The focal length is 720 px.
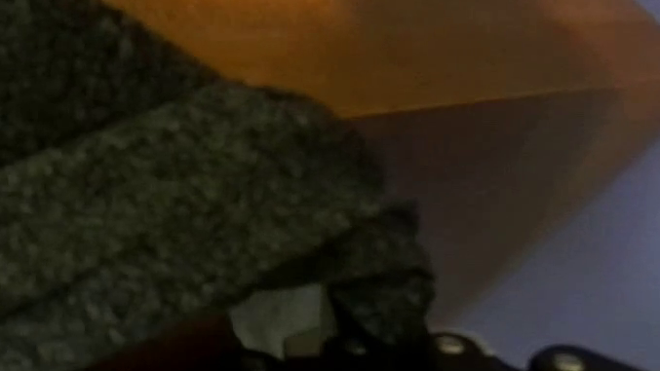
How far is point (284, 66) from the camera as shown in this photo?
0.579ft

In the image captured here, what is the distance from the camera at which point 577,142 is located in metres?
0.277

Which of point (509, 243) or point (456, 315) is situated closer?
point (509, 243)

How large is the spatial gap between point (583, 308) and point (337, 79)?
0.762ft

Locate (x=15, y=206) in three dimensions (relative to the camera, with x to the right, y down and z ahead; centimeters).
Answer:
(-4.4, 0.3, 9.5)

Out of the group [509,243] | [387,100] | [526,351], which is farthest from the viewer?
[526,351]

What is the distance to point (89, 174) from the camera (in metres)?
0.100

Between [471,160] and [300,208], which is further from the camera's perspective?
[471,160]

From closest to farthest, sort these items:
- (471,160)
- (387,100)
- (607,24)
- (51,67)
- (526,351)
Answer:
(51,67) → (387,100) → (471,160) → (607,24) → (526,351)

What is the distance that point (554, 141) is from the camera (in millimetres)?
263

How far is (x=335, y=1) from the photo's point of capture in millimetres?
210

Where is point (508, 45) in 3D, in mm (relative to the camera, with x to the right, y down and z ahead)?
(55, -44, 240)

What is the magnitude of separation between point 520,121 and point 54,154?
0.167m

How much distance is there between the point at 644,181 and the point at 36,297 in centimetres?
29.8

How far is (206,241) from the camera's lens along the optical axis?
106mm

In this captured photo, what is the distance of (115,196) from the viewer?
0.101 m

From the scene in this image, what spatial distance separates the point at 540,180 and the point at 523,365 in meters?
0.143

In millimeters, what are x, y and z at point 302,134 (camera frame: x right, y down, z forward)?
(-5, -8, 117)

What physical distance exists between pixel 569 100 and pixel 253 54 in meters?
0.116

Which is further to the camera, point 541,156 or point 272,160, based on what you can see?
point 541,156

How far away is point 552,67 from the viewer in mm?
243

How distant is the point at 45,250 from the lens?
0.313ft
